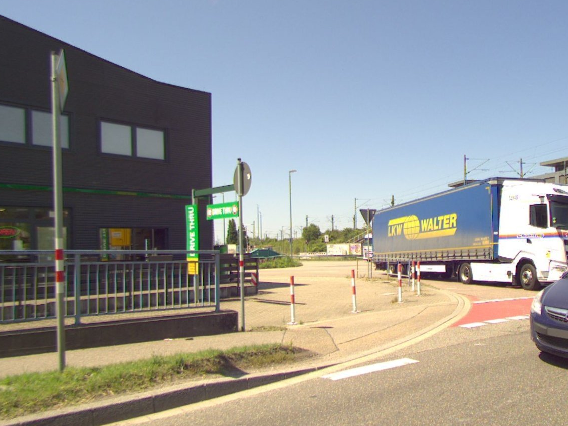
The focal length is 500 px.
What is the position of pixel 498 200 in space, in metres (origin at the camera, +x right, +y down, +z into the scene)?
(8.36, -0.47, 18.65)

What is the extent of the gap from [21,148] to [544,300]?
14.9 m

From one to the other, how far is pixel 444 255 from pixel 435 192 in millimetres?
2996

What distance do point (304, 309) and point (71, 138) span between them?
367 inches

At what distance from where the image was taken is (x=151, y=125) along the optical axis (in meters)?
18.3

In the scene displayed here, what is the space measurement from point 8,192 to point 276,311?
8663mm

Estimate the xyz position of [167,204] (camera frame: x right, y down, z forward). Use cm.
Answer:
(-409, -27, 1850)

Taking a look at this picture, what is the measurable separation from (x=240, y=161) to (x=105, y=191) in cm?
944

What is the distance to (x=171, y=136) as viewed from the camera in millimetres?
18755

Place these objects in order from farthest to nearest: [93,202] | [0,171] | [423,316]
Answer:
[93,202] → [0,171] → [423,316]

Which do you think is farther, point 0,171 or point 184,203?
point 184,203

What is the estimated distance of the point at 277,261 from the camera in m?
49.8

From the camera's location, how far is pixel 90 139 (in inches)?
666

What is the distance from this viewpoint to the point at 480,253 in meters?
19.5

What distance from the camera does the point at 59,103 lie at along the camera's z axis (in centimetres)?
496

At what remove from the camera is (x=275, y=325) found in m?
10.5

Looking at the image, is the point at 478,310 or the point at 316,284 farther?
the point at 316,284

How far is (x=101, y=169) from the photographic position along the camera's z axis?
56.1 feet

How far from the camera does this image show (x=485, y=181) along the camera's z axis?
1934cm

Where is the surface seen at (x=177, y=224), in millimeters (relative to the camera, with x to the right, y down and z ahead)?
(-3795, 430, 18646)

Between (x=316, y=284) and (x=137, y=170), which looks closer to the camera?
(x=137, y=170)

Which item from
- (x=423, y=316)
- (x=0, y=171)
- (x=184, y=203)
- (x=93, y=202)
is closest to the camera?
(x=423, y=316)

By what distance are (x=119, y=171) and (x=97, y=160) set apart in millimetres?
761
